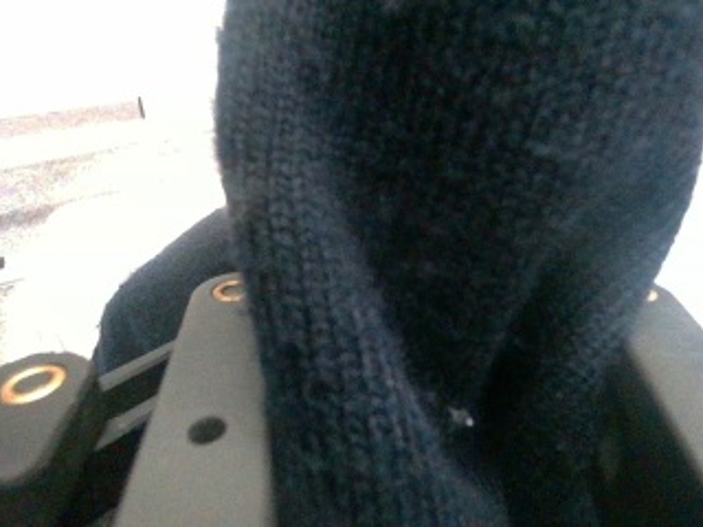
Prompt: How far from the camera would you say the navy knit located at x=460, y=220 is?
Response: approximately 0.060 metres

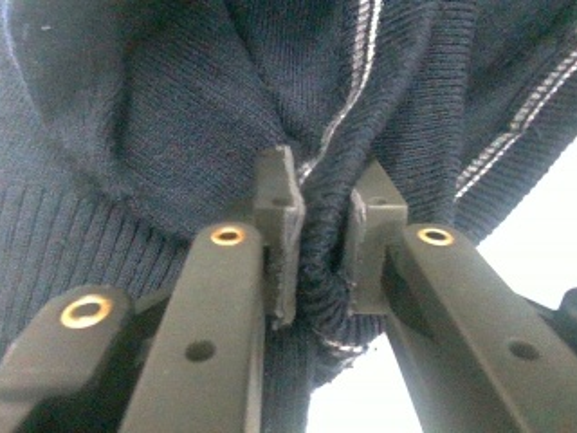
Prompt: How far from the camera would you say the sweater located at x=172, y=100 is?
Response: approximately 0.109 metres

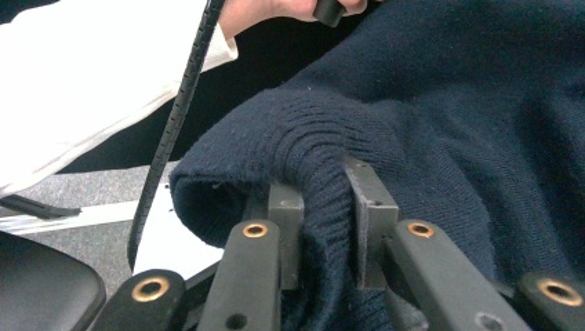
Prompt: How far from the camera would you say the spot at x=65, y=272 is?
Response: approximately 0.243 metres

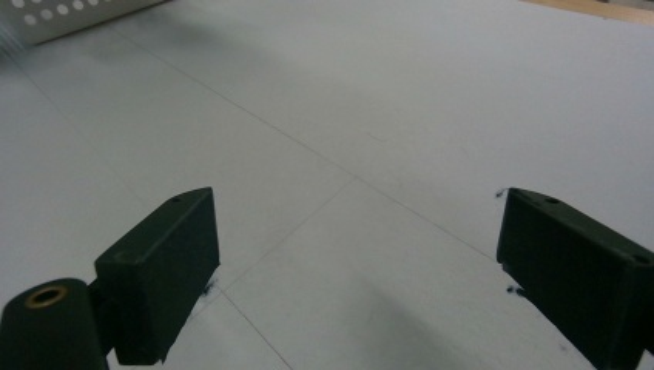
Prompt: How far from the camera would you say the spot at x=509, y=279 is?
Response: approximately 0.148 metres

